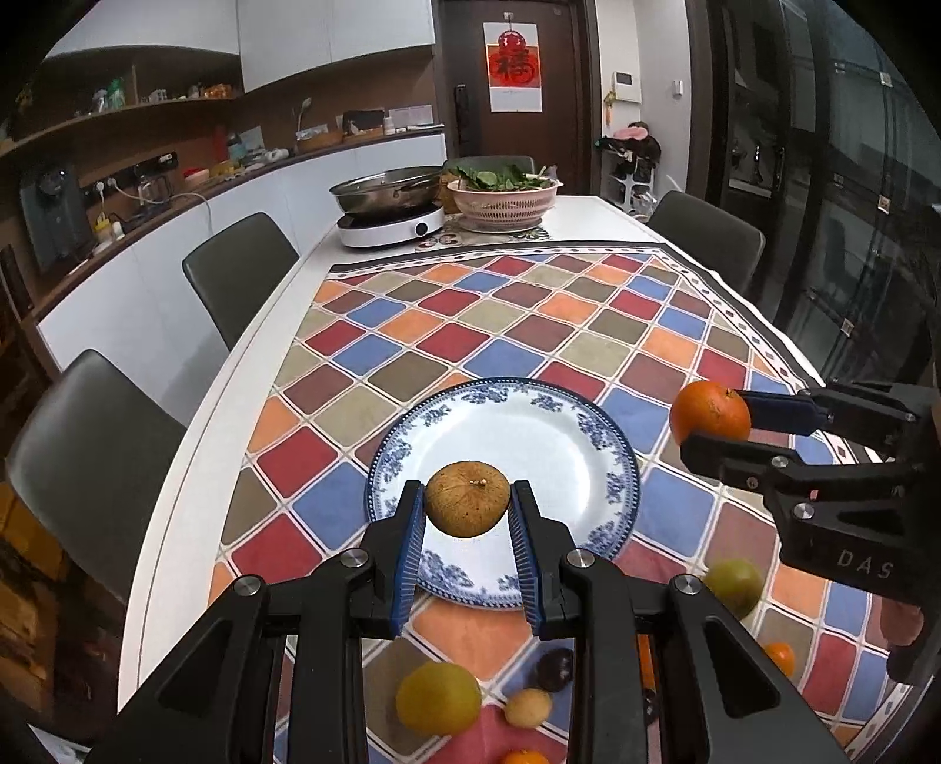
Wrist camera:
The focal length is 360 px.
Q1. Hey, could you tell me where the pink colander sits relative to the gripper camera? Give me x, y, z in centimetres, with the axes defined as x right, y down, z forward.
A1. (7.2, -39.2, 64.2)

